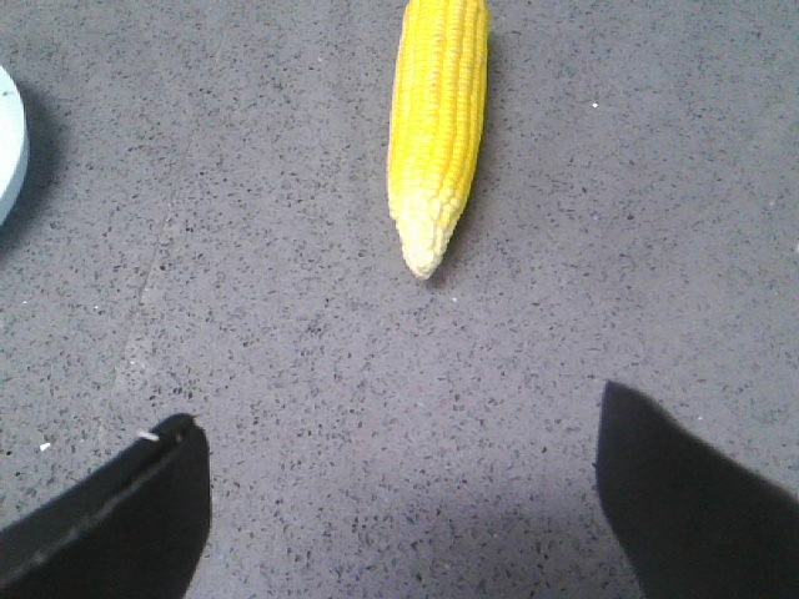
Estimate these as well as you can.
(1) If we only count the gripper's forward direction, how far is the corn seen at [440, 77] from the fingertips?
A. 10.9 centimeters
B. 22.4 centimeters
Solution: B. 22.4 centimeters
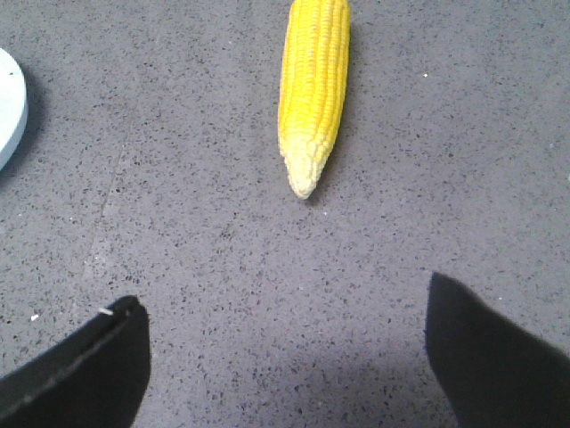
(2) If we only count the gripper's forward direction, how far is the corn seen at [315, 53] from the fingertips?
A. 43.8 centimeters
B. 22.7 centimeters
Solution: B. 22.7 centimeters
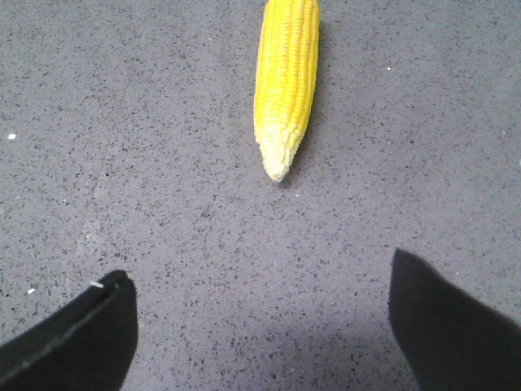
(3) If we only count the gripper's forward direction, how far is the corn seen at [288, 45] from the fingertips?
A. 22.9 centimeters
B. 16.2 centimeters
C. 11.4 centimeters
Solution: A. 22.9 centimeters
